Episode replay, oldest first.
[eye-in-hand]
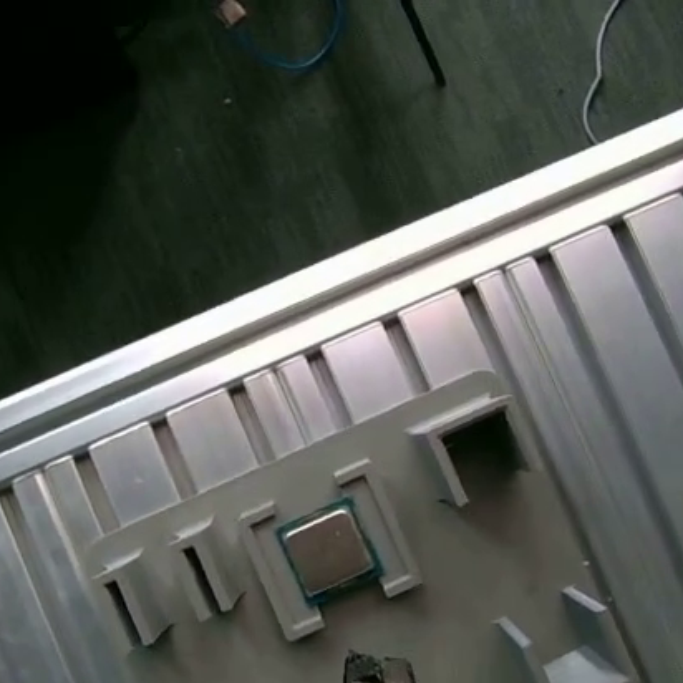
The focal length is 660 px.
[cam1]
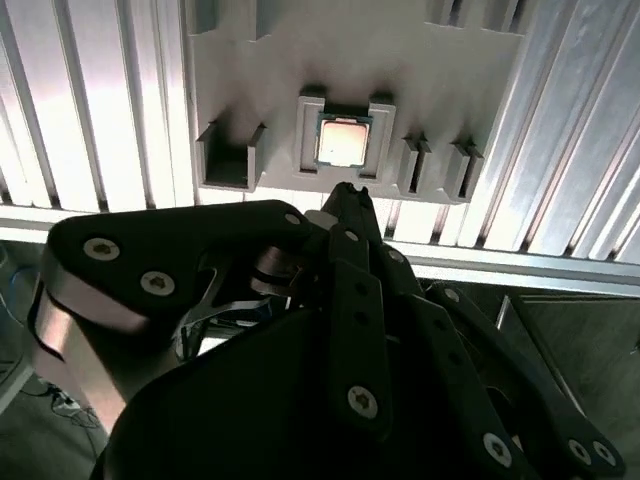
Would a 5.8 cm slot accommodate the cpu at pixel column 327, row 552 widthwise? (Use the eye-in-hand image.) yep
